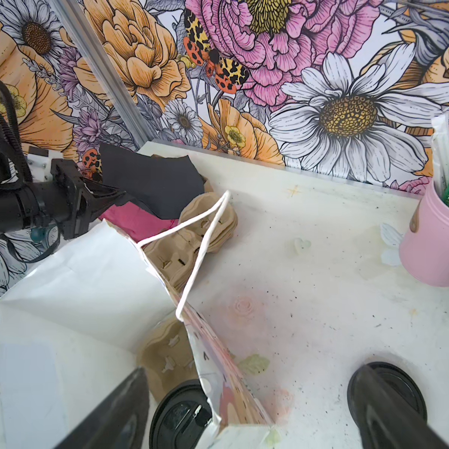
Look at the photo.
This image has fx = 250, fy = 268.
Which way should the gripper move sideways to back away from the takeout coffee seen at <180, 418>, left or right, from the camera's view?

right

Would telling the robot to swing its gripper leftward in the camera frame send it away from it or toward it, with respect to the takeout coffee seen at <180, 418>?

toward it

